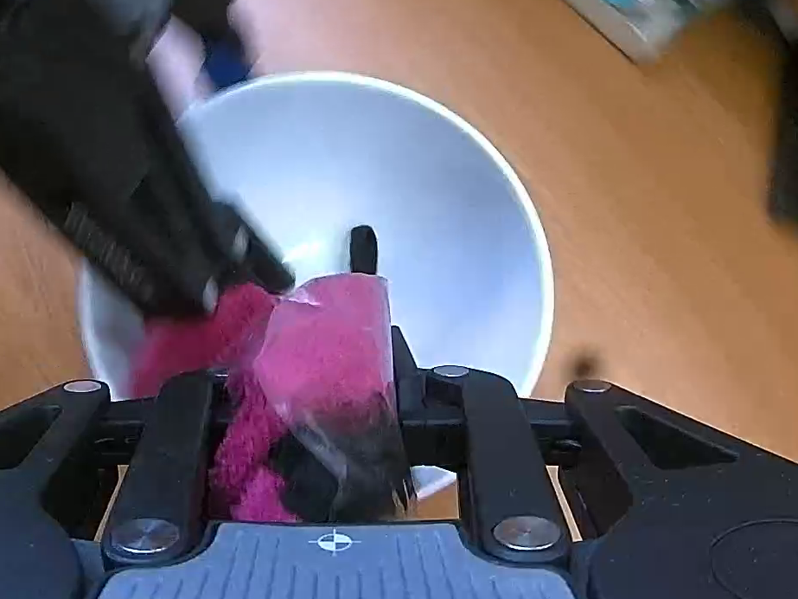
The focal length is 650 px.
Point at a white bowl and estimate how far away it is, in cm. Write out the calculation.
Position in the image: (316, 155)
Edges: (226, 91), (552, 320)
Size in pixels = √((552 − 226)² + (320 − 91)²) = 398 px
Physical size ≈ 13.0 cm
Depth = focal length × physical size / size in pixels = 650 × 13.0 / 398 = 21.2 cm
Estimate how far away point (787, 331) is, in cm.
21.9
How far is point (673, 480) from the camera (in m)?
0.064
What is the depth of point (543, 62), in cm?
27.6
